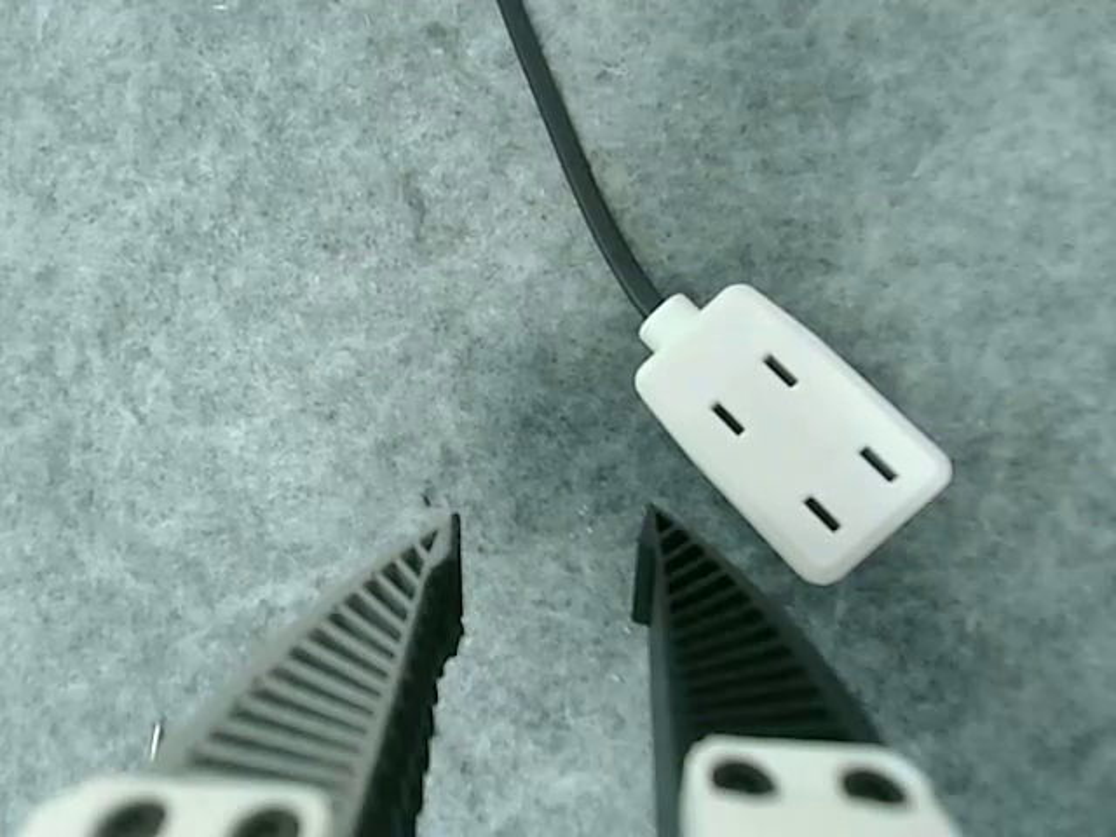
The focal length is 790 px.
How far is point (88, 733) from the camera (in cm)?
18.1
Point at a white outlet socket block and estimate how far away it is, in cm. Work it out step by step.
Pixel: (827, 469)
Endpoints: (662, 305), (892, 534)
Size in the image = √((892 − 662)² + (534 − 305)²) = 325 px
True size ≈ 5.4 cm
Depth = focal length × true size ÷ size in the image = 790 × 5.4 ÷ 325 = 13.1 cm
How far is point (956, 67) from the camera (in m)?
0.149
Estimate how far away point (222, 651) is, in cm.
17.5
